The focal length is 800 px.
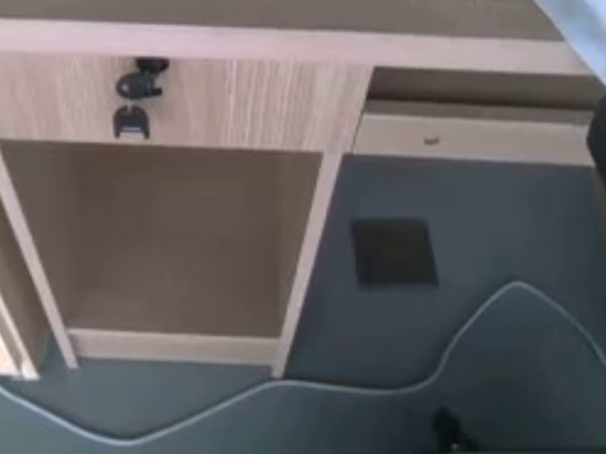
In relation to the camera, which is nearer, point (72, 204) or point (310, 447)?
point (72, 204)

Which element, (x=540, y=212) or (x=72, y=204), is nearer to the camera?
(x=72, y=204)

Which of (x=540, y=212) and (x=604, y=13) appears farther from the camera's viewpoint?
(x=540, y=212)

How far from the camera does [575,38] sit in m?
0.481

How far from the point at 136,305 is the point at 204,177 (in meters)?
0.196

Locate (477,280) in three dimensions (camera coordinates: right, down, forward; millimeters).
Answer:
(229, 72, 1139)

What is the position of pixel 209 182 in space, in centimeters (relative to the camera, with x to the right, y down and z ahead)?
(-12.2, -5.6, 103.7)

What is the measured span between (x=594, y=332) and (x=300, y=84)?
752 mm

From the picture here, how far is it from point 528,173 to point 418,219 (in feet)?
0.632

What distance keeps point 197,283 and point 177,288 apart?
0.080 ft

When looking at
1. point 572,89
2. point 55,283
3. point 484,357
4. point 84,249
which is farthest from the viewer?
point 484,357

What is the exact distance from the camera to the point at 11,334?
2.772 feet

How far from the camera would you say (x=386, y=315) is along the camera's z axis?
1100mm

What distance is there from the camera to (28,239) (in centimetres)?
71.1

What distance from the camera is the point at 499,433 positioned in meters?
1.048

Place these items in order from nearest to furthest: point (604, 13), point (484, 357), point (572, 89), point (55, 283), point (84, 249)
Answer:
point (604, 13) → point (572, 89) → point (55, 283) → point (84, 249) → point (484, 357)

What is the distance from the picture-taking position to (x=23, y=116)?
1.713 ft

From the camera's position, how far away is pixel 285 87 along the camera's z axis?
51.6 centimetres

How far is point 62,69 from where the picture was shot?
18.85 inches

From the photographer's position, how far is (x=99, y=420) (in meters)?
0.992

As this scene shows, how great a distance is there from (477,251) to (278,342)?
357mm

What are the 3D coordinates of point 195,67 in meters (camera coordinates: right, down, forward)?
(-0.067, -0.097, 0.488)

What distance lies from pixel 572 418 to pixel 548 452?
0.221 ft
